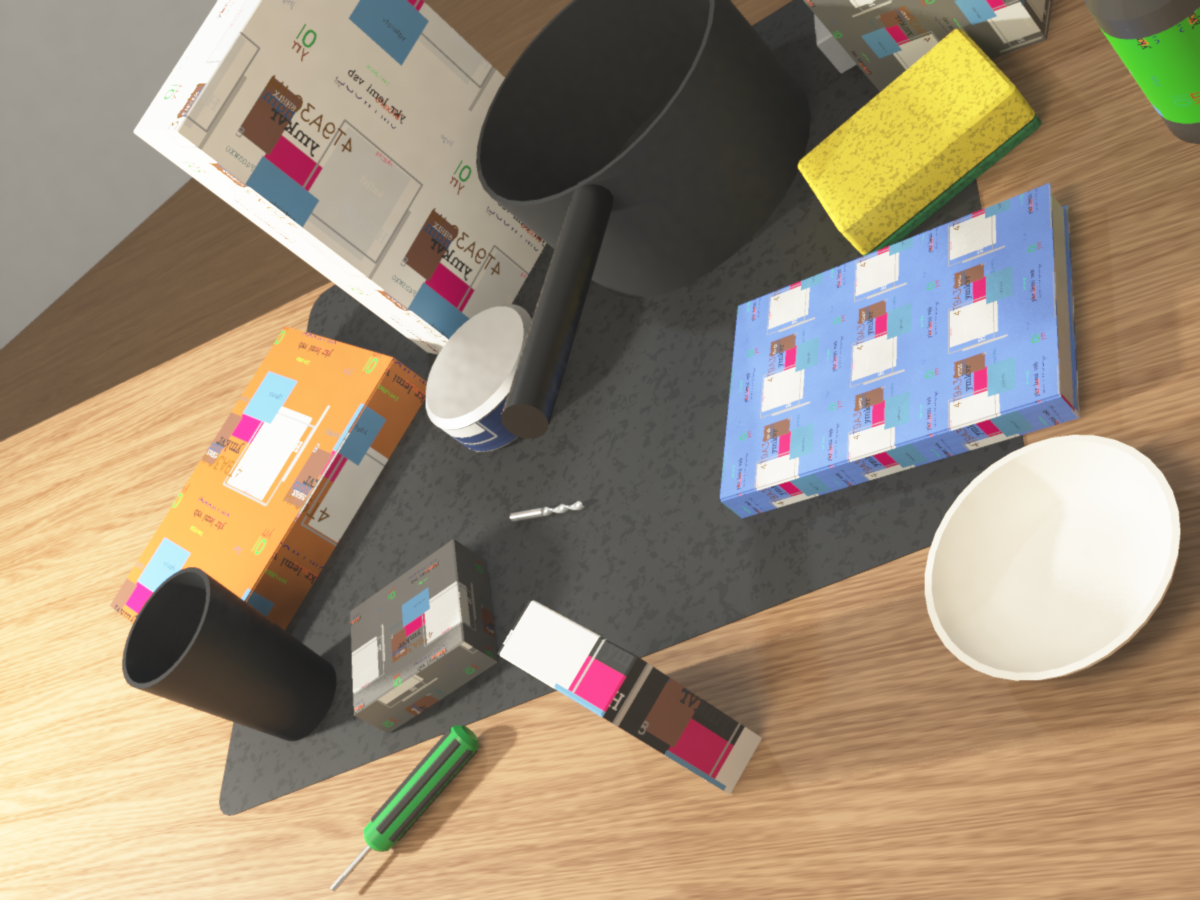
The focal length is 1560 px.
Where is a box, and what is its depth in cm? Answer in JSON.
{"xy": [422, 637], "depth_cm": 82.2}
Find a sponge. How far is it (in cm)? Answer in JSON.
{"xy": [918, 144], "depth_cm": 75.7}
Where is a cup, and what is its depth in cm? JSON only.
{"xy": [226, 659], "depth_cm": 83.7}
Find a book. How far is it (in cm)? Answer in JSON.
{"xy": [283, 475], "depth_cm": 98.8}
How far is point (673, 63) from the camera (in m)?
0.95
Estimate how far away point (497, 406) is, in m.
0.88
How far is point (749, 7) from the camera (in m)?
2.45
